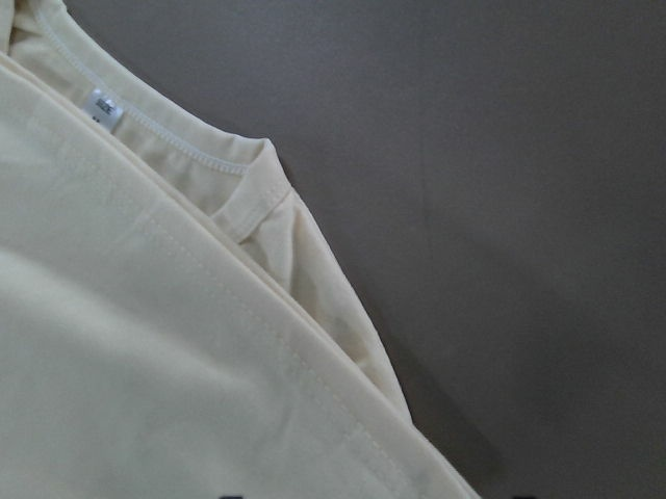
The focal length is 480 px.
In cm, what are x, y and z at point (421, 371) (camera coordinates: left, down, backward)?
(-3.2, 4.5, -17.5)

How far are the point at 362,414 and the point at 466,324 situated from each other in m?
0.049

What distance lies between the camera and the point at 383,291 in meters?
0.181

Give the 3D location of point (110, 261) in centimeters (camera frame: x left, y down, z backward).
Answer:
(9.7, 0.6, -20.9)

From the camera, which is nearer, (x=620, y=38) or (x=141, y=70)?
(x=620, y=38)

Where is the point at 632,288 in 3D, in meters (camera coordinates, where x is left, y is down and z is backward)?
(-0.102, 0.014, -0.164)

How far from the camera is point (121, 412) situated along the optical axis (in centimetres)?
19.9

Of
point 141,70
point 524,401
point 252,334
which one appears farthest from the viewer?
point 141,70

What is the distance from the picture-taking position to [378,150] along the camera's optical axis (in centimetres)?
18.8

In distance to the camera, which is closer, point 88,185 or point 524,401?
point 524,401

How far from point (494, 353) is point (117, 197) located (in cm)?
16.2

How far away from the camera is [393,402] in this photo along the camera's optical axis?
0.561 ft

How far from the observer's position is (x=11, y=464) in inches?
8.23

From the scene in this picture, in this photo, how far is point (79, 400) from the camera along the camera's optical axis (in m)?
0.205

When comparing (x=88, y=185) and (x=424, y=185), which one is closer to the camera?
(x=424, y=185)

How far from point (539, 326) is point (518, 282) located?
0.67 inches

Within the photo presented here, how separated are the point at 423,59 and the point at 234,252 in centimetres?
10.6

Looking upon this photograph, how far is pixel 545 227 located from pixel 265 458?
0.438ft

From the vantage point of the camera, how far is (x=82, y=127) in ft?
0.690

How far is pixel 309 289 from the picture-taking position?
0.183 metres

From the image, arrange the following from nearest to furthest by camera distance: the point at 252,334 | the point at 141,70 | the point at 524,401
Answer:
the point at 524,401 → the point at 252,334 → the point at 141,70

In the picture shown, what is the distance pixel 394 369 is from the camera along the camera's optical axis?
0.583 ft

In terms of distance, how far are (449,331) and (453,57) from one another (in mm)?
105
